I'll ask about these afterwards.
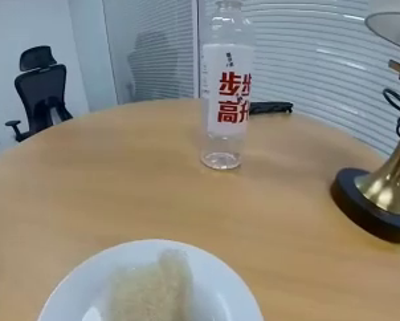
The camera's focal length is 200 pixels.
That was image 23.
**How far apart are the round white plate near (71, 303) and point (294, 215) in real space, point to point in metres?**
0.235 m

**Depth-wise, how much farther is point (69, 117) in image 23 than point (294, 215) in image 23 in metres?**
1.634 m

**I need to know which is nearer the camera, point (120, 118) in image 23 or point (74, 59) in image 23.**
point (120, 118) in image 23

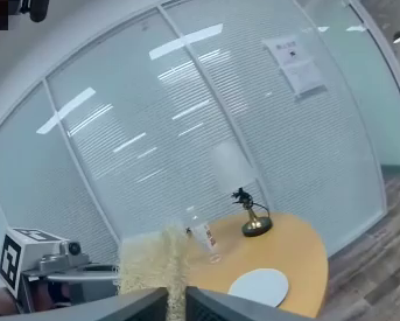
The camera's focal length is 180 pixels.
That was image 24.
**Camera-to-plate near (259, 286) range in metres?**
0.363 m

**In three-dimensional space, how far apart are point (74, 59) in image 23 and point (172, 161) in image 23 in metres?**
2.839 m

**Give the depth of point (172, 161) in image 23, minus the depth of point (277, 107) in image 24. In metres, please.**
-0.893 m

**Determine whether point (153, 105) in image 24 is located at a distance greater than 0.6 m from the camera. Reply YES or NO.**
YES

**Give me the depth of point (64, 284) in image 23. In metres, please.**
0.116 m

